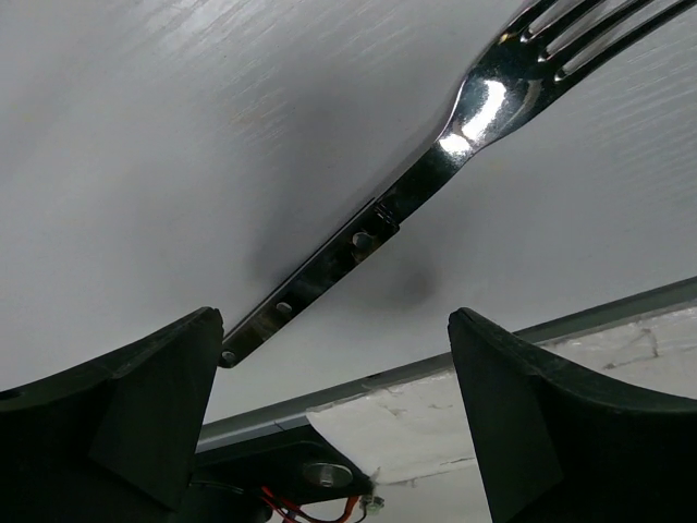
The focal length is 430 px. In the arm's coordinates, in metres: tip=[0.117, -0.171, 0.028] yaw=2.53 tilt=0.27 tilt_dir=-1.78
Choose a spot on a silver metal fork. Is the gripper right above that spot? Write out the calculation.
Silver metal fork: at (518, 76)
Where the gripper would land: (341, 279)
Offset right in the picture ≈ 0.050 m
Offset up in the picture ≈ 0.075 m
Picture right, in the arm's axes = (cos(yaw), sin(yaw)) = (cos(2.53), sin(2.53)) = (-0.819, 0.574)
Picture up, in the arm's axes = (-sin(yaw), cos(yaw)) = (-0.574, -0.819)
Move = offset right * picture right + offset up * picture up = 0.050 * (-0.819, 0.574) + 0.075 * (-0.574, -0.819) = (-0.084, -0.033) m
Target = tip + move = (0.117, -0.171) + (-0.084, -0.033) = (0.033, -0.204) m
Length of the move = sqrt((-0.084)^2 + (-0.033)^2) = 0.090 m
Lined up (within 0.02 m)? 0.090 >= 0.02, so no
